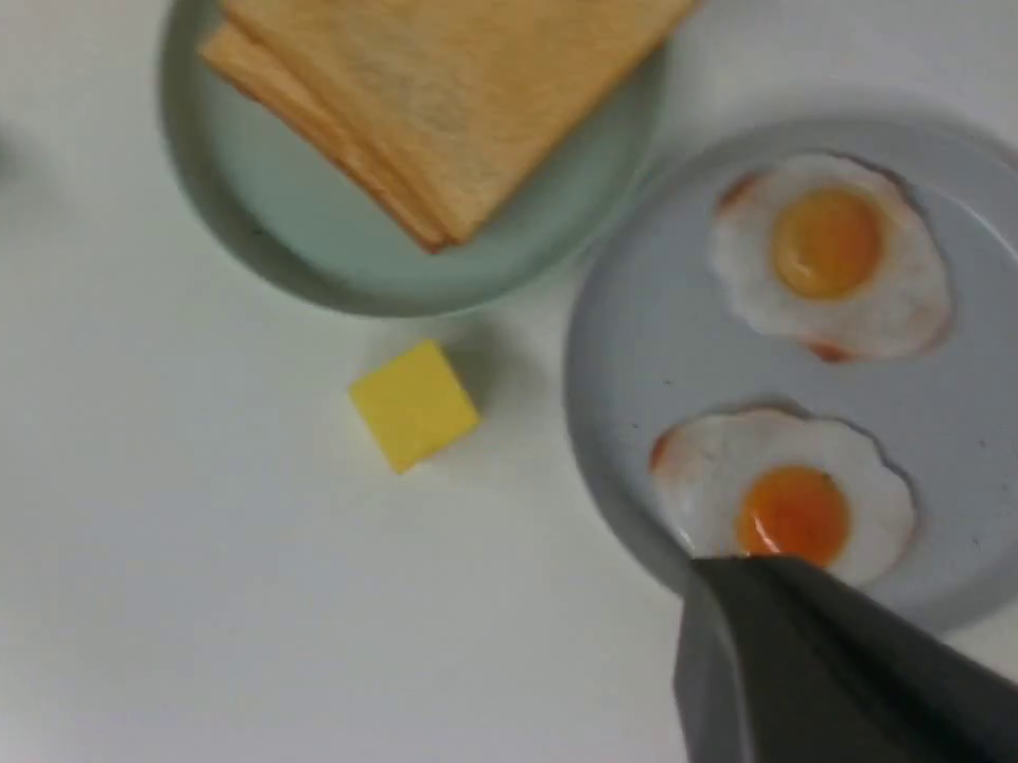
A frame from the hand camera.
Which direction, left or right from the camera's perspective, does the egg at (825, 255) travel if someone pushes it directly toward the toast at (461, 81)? left
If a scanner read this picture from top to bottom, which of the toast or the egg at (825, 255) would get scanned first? the toast
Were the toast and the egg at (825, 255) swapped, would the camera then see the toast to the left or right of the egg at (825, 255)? right
